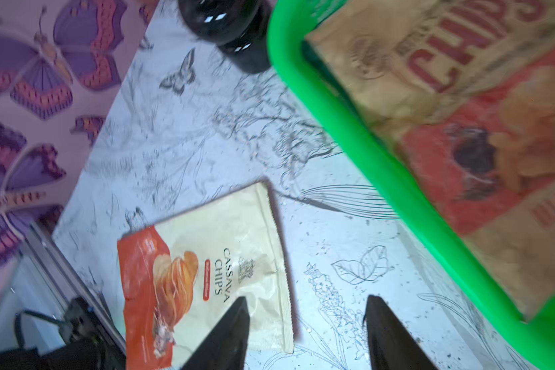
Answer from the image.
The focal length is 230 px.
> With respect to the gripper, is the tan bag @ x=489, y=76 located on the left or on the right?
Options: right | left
right
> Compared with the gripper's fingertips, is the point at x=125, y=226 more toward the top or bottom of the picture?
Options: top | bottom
top
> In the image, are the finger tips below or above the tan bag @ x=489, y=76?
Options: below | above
below
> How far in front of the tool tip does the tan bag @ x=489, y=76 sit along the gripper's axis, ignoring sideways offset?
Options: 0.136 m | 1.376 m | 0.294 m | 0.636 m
0.136 m
